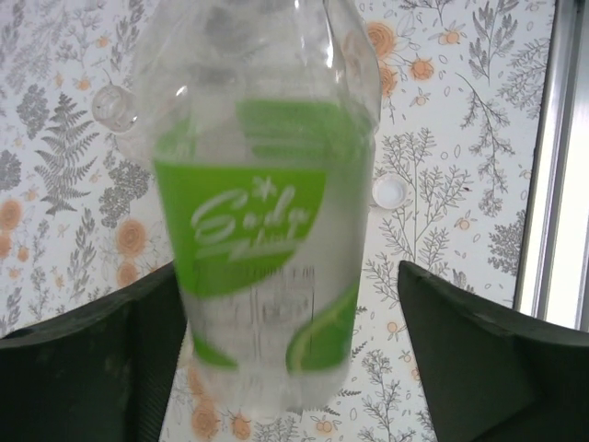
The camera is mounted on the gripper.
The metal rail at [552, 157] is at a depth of 29cm.
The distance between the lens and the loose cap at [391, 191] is 32cm.
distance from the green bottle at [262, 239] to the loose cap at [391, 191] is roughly 25cm
